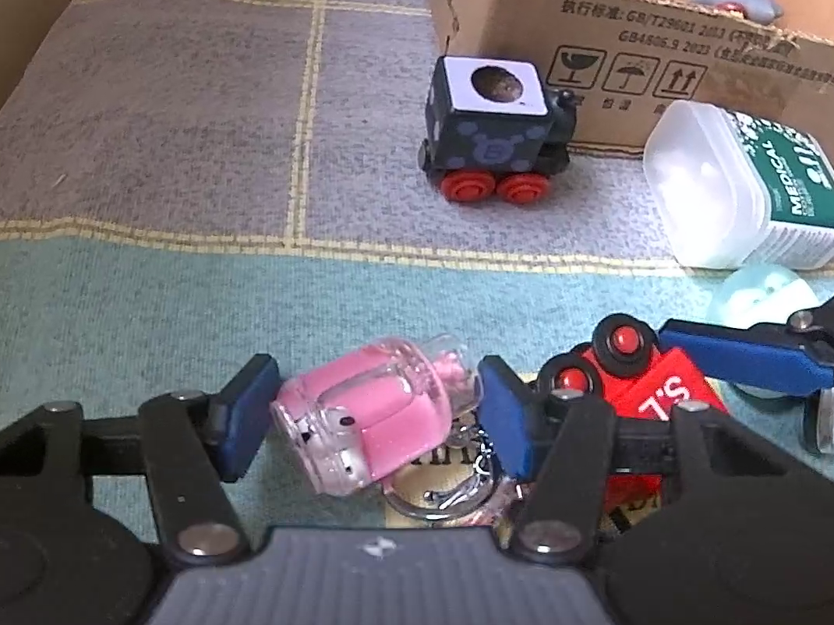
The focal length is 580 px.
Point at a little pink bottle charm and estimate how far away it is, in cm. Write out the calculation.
Pixel: (367, 421)
Edge pixels: (350, 352), (407, 462)
Size in the image = sqrt((407 - 350)**2 + (462 - 352)**2) = 124 px
True size ~ 3.1 cm
Depth = focal length * true size / size in the image = 580 * 3.1 / 124 = 14.5 cm
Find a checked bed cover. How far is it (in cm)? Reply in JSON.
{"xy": [168, 113], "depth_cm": 22.0}
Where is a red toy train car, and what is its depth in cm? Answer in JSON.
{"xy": [659, 393], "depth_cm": 13.7}
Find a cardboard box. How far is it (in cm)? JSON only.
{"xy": [659, 43], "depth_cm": 18.9}
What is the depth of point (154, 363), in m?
0.161
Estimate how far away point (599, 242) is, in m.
0.208
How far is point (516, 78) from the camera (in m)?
0.184
